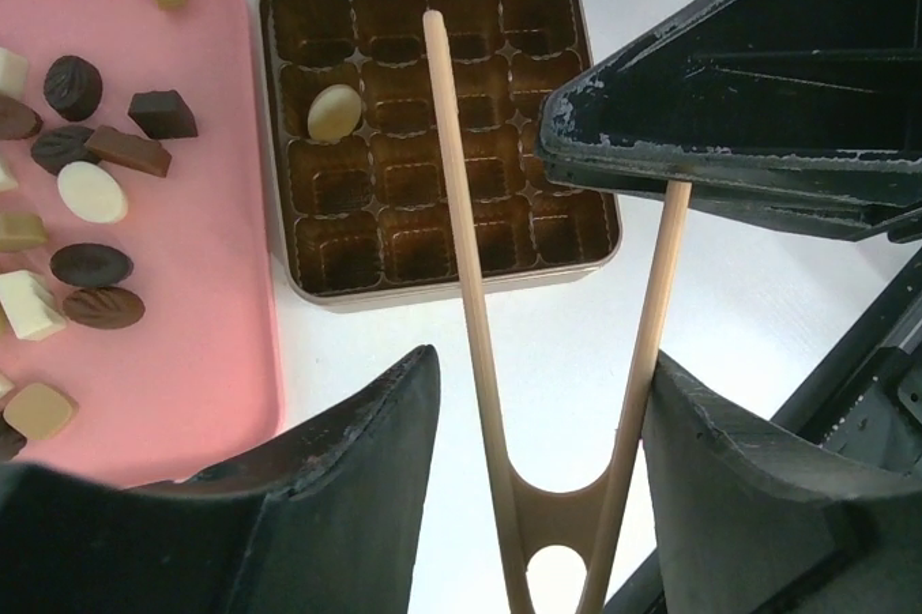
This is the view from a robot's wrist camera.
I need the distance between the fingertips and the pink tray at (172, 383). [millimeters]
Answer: 279
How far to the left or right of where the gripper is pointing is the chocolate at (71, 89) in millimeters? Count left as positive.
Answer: 264
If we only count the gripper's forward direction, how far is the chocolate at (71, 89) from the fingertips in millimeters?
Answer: 216
